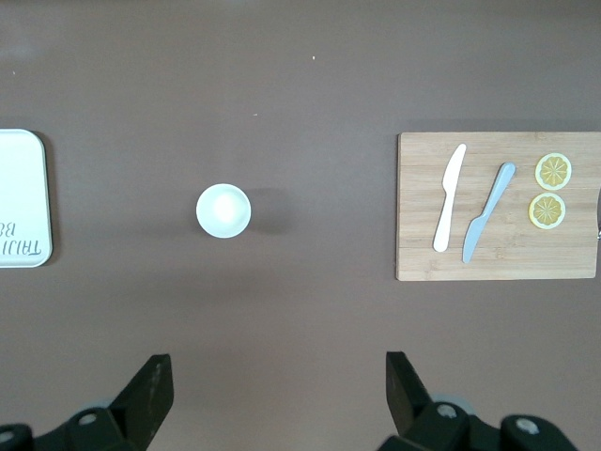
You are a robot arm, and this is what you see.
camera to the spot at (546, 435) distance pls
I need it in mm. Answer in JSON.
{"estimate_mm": 91}

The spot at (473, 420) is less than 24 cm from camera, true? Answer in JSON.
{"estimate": true}

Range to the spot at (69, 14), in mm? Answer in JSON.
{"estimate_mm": 558}

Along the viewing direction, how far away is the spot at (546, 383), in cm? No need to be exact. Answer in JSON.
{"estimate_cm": 62}

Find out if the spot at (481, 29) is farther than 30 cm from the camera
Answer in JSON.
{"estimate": true}

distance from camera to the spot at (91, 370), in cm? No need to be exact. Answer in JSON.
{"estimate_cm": 61}

